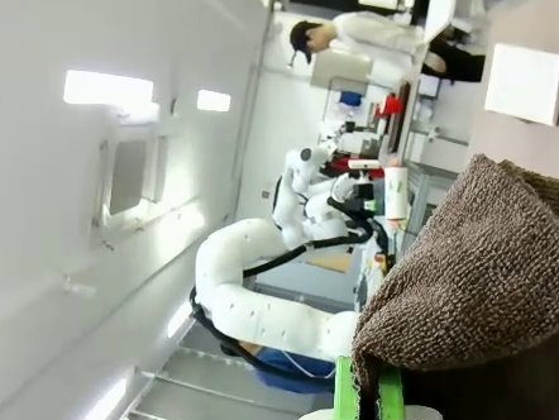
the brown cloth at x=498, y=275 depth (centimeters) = 10.5
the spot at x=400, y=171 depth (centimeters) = 86.7
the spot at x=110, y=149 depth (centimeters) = 288.7
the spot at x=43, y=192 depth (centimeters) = 225.8
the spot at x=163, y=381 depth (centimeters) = 403.5
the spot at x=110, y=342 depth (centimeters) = 324.6
